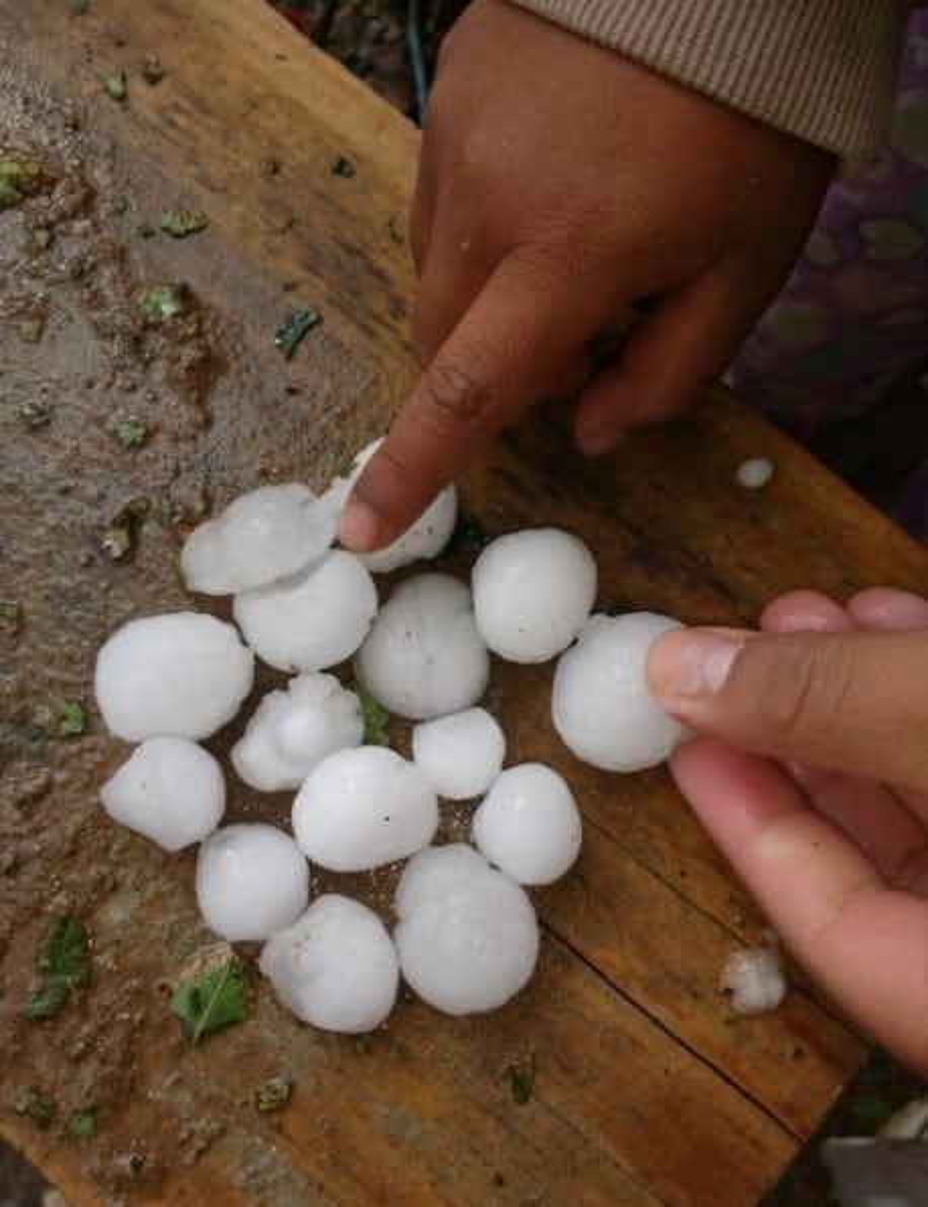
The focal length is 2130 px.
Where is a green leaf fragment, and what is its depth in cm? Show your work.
Pixel: (211, 997)
Edge pixels: (183, 1025), (242, 964)
Span in the image = √((242 - 183)² + (1025 - 964)²) = 85 px
Actual span ≈ 1.4 cm
Distance from the camera = focal length · actual span / span in the image = 2130 · 1.4 / 85 = 35.1 cm
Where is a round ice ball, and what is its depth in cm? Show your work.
Pixel: (462, 930)
Edge pixels: (432, 847), (491, 1009)
Span in the image = √((491 - 432)² + (1009 - 847)²) = 172 px
Actual span ≈ 2.9 cm
Distance from the camera = focal length · actual span / span in the image = 2130 · 2.9 / 172 = 35.9 cm
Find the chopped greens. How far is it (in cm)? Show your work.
Pixel: (59, 967)
Edge pixels: (41, 1017), (75, 918)
Span in the image = √((75 - 41)² + (1017 - 918)²) = 105 px
Actual span ≈ 1.8 cm
Distance from the camera = focal length · actual span / span in the image = 2130 · 1.8 / 105 = 36.5 cm
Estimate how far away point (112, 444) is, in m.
0.371
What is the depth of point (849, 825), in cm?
36.2
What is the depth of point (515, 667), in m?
0.370
